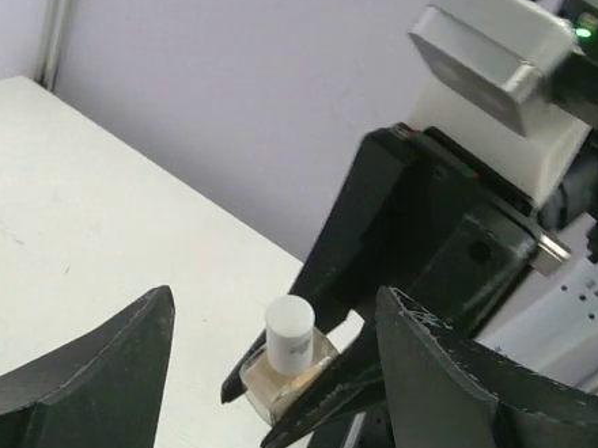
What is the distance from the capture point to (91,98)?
2.926 feet

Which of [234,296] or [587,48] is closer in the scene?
[587,48]

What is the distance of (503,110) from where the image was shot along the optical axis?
0.548 feet

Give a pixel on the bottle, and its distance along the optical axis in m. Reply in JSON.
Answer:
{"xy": [280, 376], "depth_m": 0.191}

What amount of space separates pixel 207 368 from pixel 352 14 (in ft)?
1.585

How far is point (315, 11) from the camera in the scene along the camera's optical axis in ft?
2.359

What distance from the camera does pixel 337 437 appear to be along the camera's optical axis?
60.5 centimetres

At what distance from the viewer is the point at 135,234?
70.5 cm

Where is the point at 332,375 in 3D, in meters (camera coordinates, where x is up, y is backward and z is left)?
(-0.056, -0.196, -0.012)

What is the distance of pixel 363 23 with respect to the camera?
0.705 m

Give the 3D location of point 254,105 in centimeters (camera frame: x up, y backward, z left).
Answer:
(17.7, -80.0, 6.6)

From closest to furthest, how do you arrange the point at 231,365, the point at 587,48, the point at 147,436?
1. the point at 147,436
2. the point at 587,48
3. the point at 231,365

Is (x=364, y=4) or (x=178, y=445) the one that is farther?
(x=364, y=4)

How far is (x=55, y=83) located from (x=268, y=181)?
16.28 inches

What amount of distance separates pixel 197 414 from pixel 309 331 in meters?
0.425

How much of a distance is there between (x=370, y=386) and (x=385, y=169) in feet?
0.266

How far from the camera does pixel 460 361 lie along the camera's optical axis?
0.307 ft

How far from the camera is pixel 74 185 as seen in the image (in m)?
0.721
